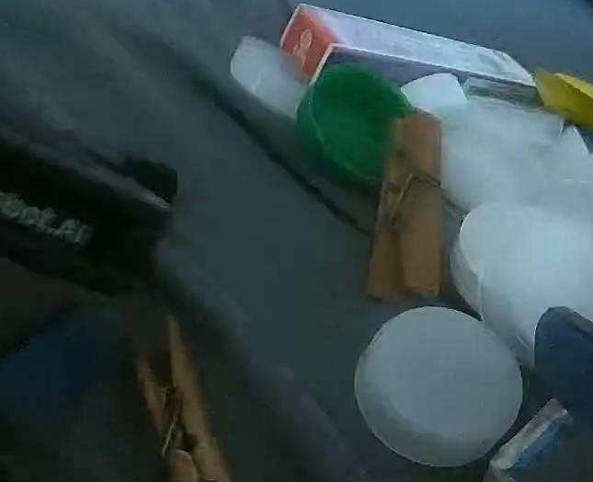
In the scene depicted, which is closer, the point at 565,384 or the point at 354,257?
the point at 565,384

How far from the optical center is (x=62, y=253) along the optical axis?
0.368 ft

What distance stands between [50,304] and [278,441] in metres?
0.060

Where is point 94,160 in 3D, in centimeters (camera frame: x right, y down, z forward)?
(-3.5, -1.3, 11.4)

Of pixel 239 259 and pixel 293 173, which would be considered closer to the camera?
pixel 239 259

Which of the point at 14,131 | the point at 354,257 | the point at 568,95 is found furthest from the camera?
the point at 568,95

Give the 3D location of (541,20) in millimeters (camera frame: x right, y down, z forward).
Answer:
(157, -137, 401)

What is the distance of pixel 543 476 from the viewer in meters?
0.065

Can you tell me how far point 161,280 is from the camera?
165 mm

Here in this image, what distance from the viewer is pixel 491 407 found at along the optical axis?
0.155 meters

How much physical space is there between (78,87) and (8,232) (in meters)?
0.125

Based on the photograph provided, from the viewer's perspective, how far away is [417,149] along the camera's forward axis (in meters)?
0.204

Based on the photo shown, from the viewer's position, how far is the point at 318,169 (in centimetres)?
21.2

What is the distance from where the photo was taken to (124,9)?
0.269 meters

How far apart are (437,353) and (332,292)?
0.034 m

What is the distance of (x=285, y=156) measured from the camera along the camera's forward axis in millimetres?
215

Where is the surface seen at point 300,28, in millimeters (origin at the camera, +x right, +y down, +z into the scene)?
(1, -79, 247)

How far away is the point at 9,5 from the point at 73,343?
0.186 metres

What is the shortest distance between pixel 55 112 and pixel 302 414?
0.406 ft

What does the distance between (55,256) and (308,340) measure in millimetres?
74

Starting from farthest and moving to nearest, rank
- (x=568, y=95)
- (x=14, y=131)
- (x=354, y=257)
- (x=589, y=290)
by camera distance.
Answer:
(x=568, y=95) > (x=354, y=257) > (x=589, y=290) > (x=14, y=131)

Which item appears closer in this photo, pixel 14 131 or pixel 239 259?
pixel 14 131

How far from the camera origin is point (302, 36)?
245mm
